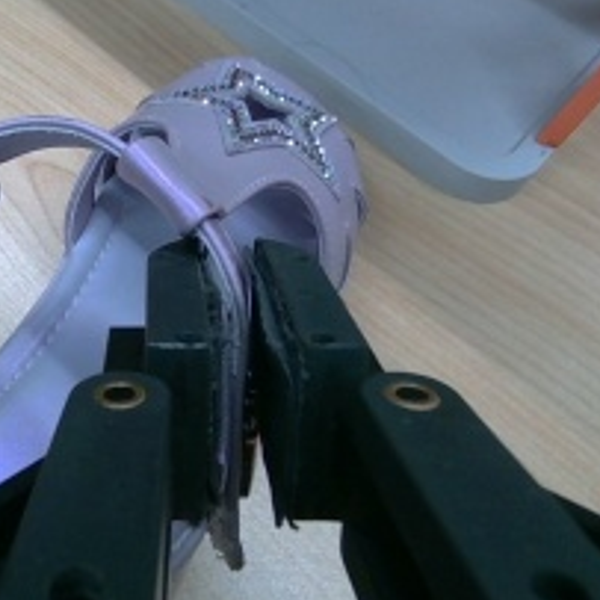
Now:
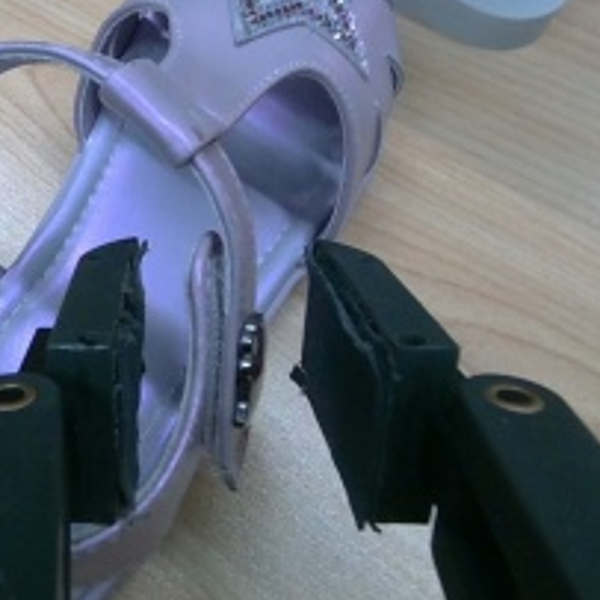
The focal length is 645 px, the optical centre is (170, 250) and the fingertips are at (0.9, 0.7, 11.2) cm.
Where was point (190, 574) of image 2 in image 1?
out of view
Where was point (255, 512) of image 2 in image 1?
out of view
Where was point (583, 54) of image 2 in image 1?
[554, 216]
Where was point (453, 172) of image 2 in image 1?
[413, 319]
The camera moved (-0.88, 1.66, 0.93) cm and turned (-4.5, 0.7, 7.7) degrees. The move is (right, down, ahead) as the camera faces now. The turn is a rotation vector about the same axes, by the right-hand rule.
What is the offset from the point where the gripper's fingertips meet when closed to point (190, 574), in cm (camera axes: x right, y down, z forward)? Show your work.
In image 1: out of view, so can't triangulate
Estimated depth ≈ 12.3 cm
Right of the camera = (x - centre x) · depth / focal length = (190 - 170) · 12.3 / 645 = 0.4 cm
Down from the camera = (y - centre y) · depth / focal length = (574 - 250) · 12.3 / 645 = 6.2 cm
From the fingertips = (right, down, depth) - fingertips = (0.4, 6.2, 12.3) - (0.9, 0.7, 11.2) = (-0.5, 5.5, 1.1) cm
Would the fingertips close on that exact spot? no
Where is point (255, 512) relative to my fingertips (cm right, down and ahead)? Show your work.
In image 1: out of view, so can't triangulate
Estimated depth ≈ 12.9 cm
Right of the camera = (x - centre x) · depth / focal length = (255 - 170) · 12.9 / 645 = 1.7 cm
Down from the camera = (y - centre y) · depth / focal length = (512 - 250) · 12.9 / 645 = 5.2 cm
From the fingertips = (right, down, depth) - fingertips = (1.7, 5.2, 12.9) - (0.9, 0.7, 11.2) = (0.8, 4.5, 1.7) cm
Would the fingertips close on that exact spot? no
